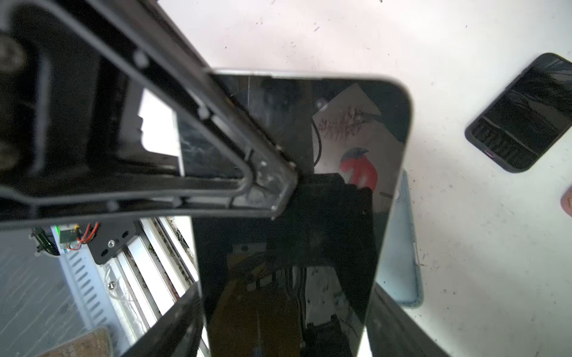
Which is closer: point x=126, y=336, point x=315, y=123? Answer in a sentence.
Point x=315, y=123 is closer to the camera.
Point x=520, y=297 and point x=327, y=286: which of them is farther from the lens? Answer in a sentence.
I'd go with point x=520, y=297.
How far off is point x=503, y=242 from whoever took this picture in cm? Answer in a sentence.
It's roughly 22.2 cm from the lens.
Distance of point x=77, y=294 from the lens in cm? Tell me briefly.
Depth: 27.0 cm.
